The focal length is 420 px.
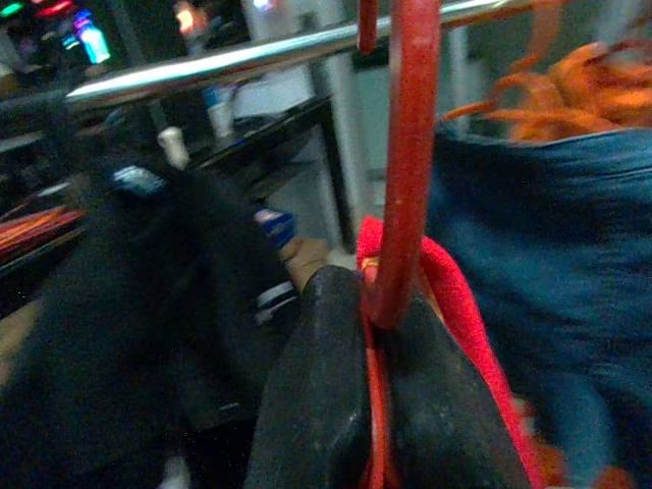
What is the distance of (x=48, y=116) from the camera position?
10.25 inches

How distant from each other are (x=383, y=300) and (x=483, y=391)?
0.019 meters

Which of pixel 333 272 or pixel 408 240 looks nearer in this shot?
pixel 408 240

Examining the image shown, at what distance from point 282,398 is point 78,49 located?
1.095m

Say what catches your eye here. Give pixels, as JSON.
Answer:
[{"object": "red hanger", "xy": [406, 162]}]

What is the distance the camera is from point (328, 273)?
3.44 inches

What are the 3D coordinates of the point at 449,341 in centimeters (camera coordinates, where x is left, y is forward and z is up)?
(-1.9, 6.5, -1.5)

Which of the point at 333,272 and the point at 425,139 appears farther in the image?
the point at 333,272

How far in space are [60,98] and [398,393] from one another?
0.290 meters

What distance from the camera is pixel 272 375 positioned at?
0.068m

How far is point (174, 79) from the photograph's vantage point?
0.277 metres

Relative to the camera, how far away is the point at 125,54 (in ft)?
2.885

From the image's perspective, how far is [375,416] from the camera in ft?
0.198

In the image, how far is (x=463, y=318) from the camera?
0.102m

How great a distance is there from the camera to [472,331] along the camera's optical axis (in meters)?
0.099

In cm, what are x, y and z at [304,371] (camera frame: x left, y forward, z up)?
(0.4, 6.2, -1.9)

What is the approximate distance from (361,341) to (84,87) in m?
0.280

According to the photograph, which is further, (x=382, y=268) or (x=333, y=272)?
(x=333, y=272)
